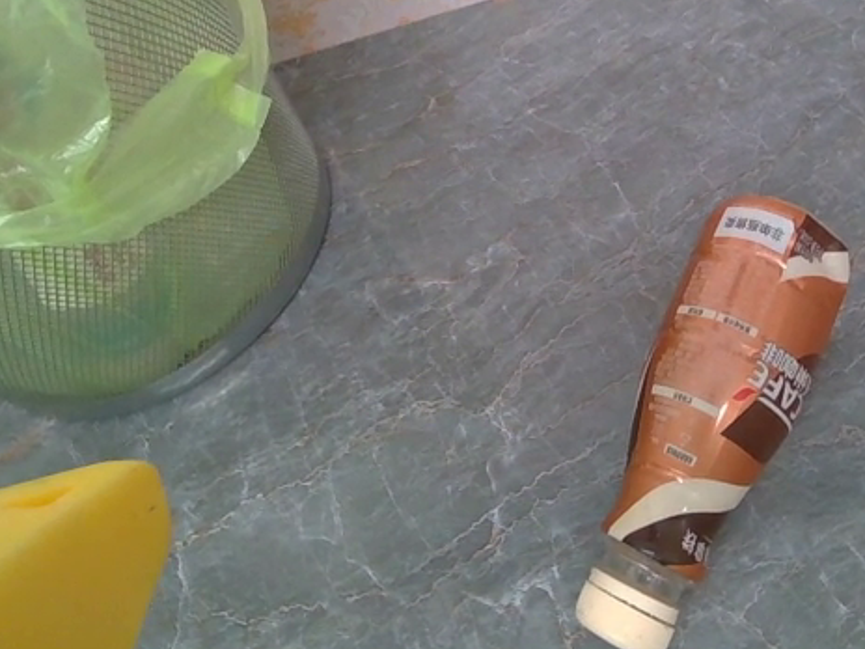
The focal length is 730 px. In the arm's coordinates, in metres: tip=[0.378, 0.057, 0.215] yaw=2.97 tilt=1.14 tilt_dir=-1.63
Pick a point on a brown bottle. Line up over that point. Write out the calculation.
Brown bottle: pixel (733, 400)
Where the gripper would land: below the image
Error right in the image ≈ 0.036 m
Error up in the image ≈ 0.076 m
Image right, in the arm's axes = (cos(yaw), sin(yaw)) = (cos(2.97), sin(2.97)) = (-0.985, 0.171)
Image up, in the arm's axes = (-sin(yaw), cos(yaw)) = (-0.171, -0.985)
Move = error right * image right + error up * image up = 0.036 * (-0.985, 0.171) + 0.076 * (-0.171, -0.985) = (-0.048, -0.069) m
Target = tip + move = (0.378, 0.057) + (-0.048, -0.069) = (0.330, -0.012) m
Distance to move = sqrt((-0.048)^2 + (-0.069)^2) = 0.084 m
Lined up before the move (within 0.02 m)? 0.084 >= 0.02, so no
